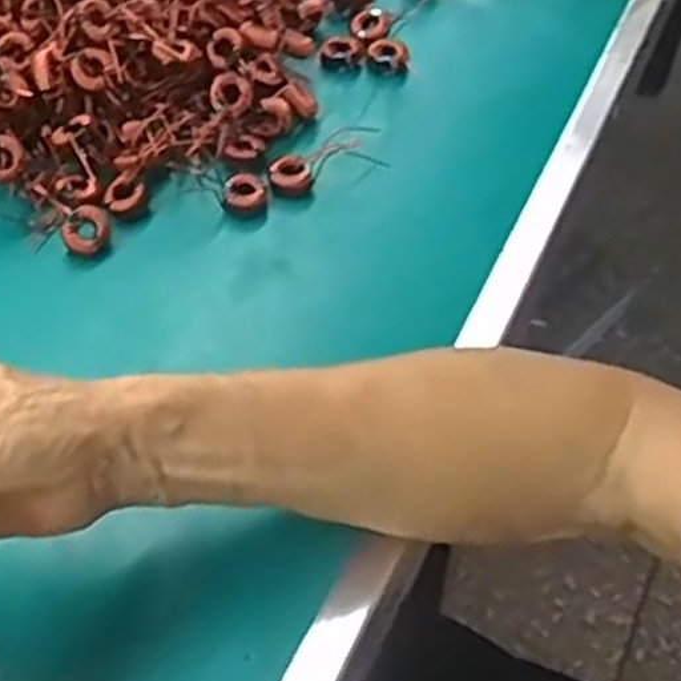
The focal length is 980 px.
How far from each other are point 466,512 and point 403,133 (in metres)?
0.276

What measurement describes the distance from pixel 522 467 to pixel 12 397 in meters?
0.204

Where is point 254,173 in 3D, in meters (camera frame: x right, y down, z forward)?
(-0.051, -0.099, 0.572)

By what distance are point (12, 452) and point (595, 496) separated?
229mm

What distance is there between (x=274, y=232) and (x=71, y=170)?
12.2 cm

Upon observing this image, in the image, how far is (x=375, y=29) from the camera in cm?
63.7

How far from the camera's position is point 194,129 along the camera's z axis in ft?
1.847

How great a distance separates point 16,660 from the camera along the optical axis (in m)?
0.427

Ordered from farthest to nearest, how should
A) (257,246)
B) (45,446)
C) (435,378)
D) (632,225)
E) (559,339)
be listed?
(632,225) > (559,339) > (257,246) > (435,378) > (45,446)

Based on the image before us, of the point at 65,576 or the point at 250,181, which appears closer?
the point at 65,576

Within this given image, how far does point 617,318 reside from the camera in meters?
1.327

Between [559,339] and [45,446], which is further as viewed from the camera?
[559,339]

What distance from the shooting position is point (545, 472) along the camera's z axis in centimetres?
41.6

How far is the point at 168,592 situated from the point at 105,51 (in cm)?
29.7

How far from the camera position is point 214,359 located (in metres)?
0.508

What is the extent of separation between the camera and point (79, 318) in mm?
521

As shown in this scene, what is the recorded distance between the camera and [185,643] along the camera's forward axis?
1.410ft

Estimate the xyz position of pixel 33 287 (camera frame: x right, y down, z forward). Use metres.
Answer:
(-0.170, -0.029, 0.528)

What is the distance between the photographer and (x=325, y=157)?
1.833ft

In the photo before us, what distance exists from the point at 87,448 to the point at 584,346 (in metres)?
1.060

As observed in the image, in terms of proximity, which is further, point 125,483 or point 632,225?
point 632,225

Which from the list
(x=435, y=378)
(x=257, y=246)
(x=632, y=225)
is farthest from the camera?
(x=632, y=225)

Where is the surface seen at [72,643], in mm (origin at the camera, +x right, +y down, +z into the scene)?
(-117, 131, 431)
